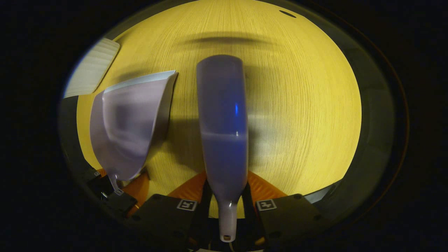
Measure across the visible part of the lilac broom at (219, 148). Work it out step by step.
True size: about 3.6 cm
Opposite edges: (202, 150), (247, 147)
Size in the image = sqrt((247 - 202)^2 + (150 - 147)^2) = 45 px
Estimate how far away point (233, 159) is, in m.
0.086
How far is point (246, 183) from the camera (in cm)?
10.3
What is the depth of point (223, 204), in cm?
10.0
